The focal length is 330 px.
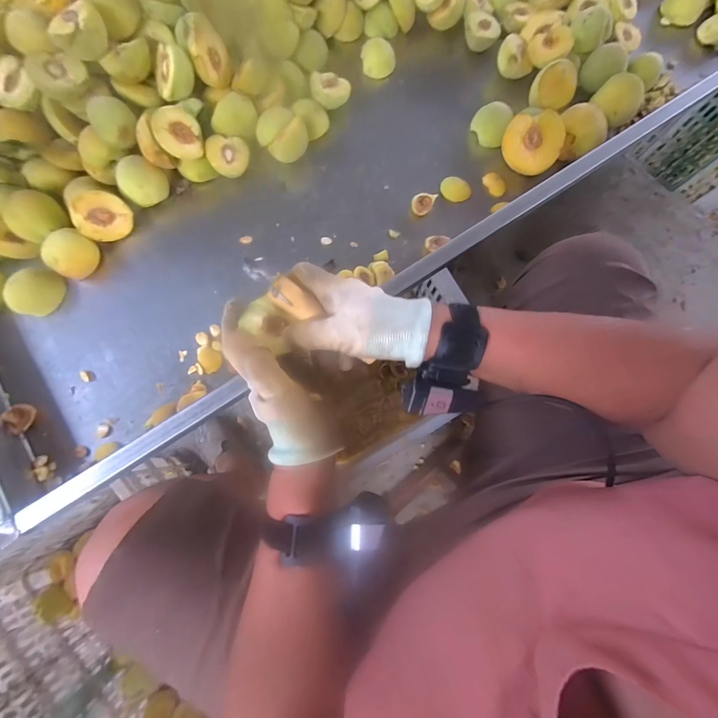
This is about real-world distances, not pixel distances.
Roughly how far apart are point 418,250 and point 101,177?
17.43 inches

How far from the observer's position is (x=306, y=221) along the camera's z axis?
463 millimetres

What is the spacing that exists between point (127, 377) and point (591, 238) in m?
0.574

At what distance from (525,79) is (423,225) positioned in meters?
0.324

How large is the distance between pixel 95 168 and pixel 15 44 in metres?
0.148

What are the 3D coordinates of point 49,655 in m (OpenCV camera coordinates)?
(-0.564, 0.541, 0.594)

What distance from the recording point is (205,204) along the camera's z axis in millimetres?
476

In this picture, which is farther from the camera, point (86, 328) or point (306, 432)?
point (86, 328)

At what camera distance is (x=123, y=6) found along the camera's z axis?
0.414m

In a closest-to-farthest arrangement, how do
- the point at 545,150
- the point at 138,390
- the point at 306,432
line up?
the point at 306,432 < the point at 138,390 < the point at 545,150

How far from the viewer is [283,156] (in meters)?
0.469

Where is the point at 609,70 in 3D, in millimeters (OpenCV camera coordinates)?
(386, -444, 502)

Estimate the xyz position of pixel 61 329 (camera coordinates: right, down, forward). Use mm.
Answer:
(-387, -38, 424)

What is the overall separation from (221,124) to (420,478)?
769mm

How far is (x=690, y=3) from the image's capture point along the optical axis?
565mm

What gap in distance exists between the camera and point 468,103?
0.528 metres

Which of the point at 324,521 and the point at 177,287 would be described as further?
the point at 177,287

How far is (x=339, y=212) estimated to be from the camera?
466mm

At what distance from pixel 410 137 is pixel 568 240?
11.47 inches

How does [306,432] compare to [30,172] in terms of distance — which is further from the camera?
[30,172]

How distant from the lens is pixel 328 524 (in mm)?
266

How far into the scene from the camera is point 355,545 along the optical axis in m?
0.267

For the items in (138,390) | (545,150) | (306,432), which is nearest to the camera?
(306,432)
